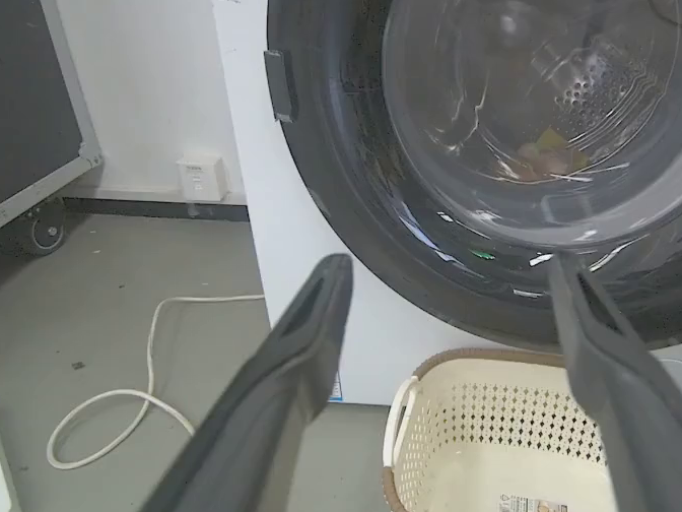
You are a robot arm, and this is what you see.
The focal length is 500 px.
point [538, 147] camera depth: 49.4 cm
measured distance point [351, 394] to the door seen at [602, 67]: 52.4 cm
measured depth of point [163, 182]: 131.5 cm
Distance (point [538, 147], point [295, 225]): 28.1 cm
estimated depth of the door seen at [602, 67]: 43.3 cm
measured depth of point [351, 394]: 71.4 cm
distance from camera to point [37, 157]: 113.8 cm
